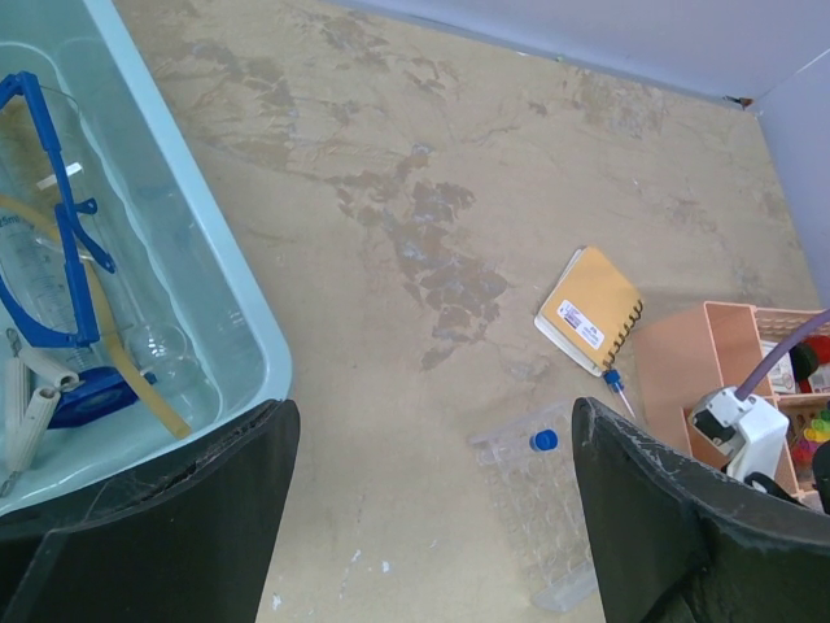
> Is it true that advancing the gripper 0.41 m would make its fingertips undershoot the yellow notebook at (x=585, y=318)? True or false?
False.
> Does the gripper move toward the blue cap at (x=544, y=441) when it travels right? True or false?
True.
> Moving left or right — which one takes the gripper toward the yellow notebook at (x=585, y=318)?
Right.
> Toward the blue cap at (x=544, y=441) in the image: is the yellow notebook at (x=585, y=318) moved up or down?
Down.
